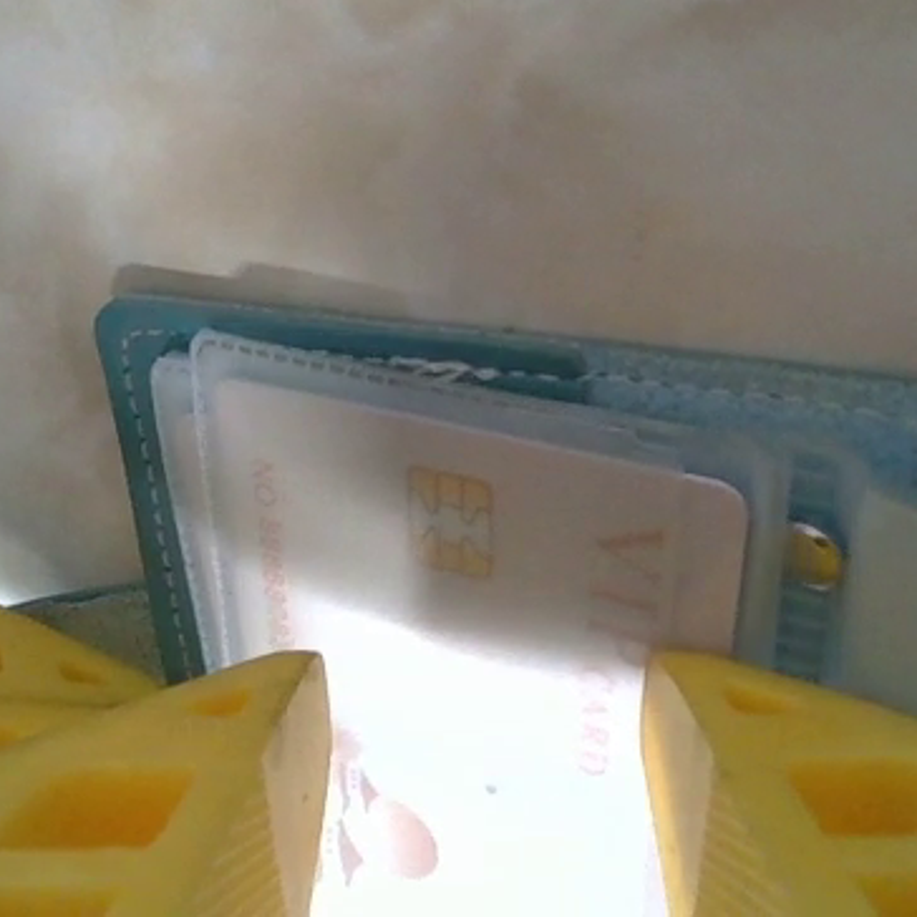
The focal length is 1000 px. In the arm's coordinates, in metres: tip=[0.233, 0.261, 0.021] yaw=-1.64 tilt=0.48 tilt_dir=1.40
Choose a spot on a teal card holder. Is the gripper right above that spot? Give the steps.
Teal card holder: pixel (142, 439)
Spot straight below the gripper: (519, 655)
Offset right in the image: about -0.049 m
Offset up in the image: about 0.012 m
Image right, in the arm's axes = (cos(yaw), sin(yaw)) = (cos(-1.64), sin(-1.64)) = (-0.069, -0.998)
Image up, in the arm's axes = (-sin(yaw), cos(yaw)) = (0.998, -0.069)
Move = offset right * image right + offset up * image up = -0.049 * (-0.069, -0.998) + 0.012 * (0.998, -0.069) = (0.015, 0.048) m
New position = tip + move = (0.233, 0.261) + (0.015, 0.048) = (0.248, 0.309) m
Distance to move = sqrt(0.015^2 + 0.048^2) = 0.050 m
Lined up (within 0.02 m)? 0.050 >= 0.02, so no
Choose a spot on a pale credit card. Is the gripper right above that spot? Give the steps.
Pale credit card: pixel (484, 578)
Spot straight below the gripper: (519, 655)
Offset right in the image: about -0.004 m
Offset up in the image: about 0.008 m
Image right, in the arm's axes = (cos(yaw), sin(yaw)) = (cos(-1.64), sin(-1.64)) = (-0.069, -0.998)
Image up, in the arm's axes = (-sin(yaw), cos(yaw)) = (0.998, -0.069)
Move = offset right * image right + offset up * image up = -0.004 * (-0.069, -0.998) + 0.008 * (0.998, -0.069) = (0.008, 0.003) m
New position = tip + move = (0.233, 0.261) + (0.008, 0.003) = (0.241, 0.264) m
Distance to move = sqrt(0.008^2 + 0.003^2) = 0.009 m
Lined up (within 0.02 m)? 0.009 < 0.02, so yes
